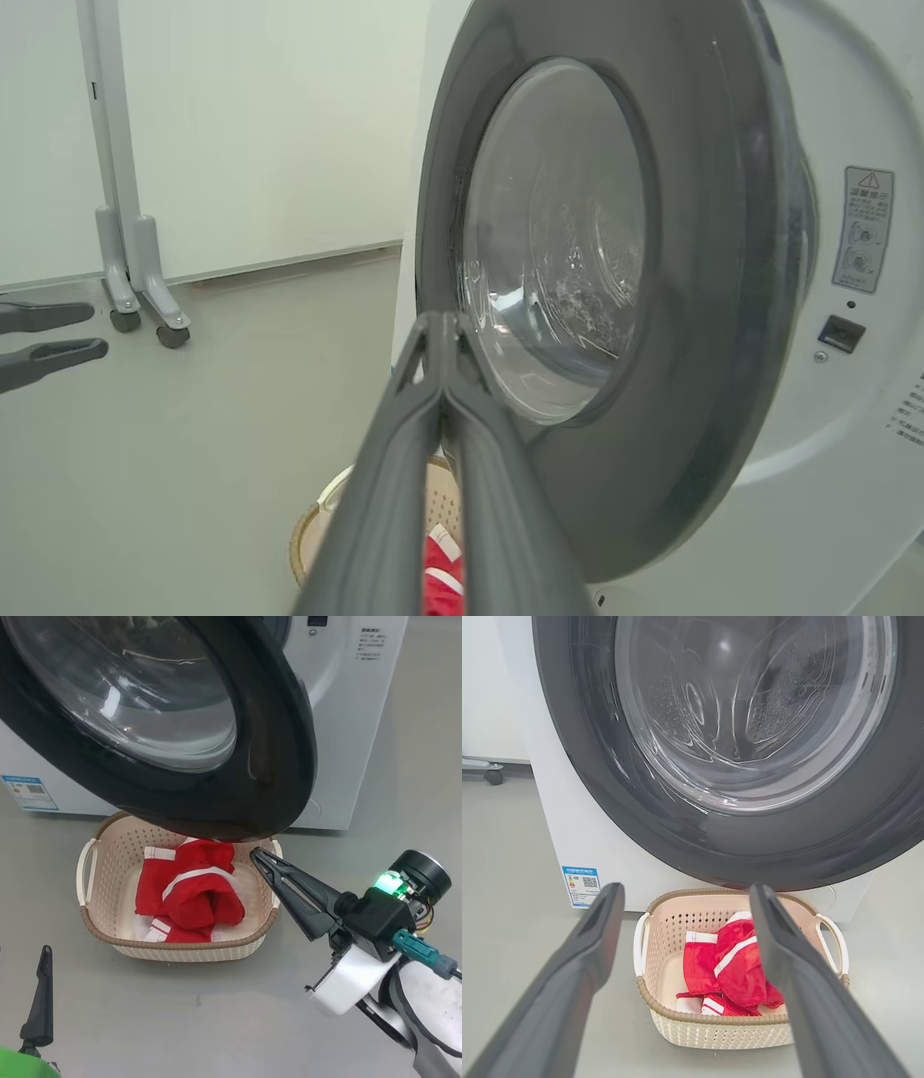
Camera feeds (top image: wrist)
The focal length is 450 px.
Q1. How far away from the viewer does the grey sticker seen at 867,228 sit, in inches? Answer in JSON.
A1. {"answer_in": 10.8}

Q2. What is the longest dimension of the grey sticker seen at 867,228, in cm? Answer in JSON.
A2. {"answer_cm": 7.7}

